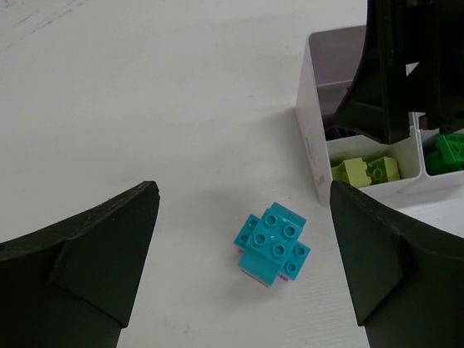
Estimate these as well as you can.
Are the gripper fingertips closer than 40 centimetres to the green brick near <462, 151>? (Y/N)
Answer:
Y
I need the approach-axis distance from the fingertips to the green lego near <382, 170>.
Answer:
~5 inches
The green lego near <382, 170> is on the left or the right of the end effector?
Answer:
Right
